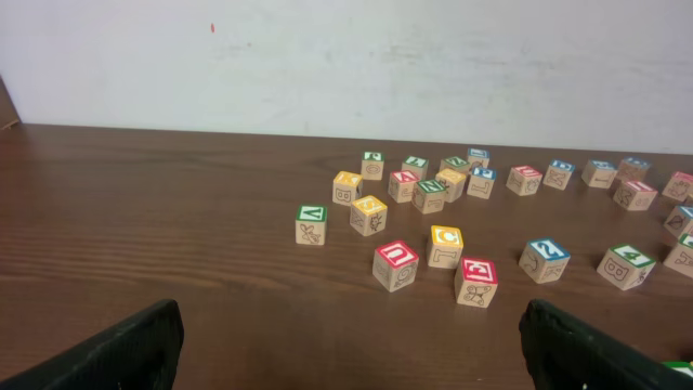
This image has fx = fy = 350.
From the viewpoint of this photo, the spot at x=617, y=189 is 478 millimeters away.
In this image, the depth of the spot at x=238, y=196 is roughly 446 millimeters.
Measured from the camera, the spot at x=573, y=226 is 427 millimeters away.
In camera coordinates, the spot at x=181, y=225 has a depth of 391 millimeters.
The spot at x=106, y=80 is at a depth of 573 millimeters.
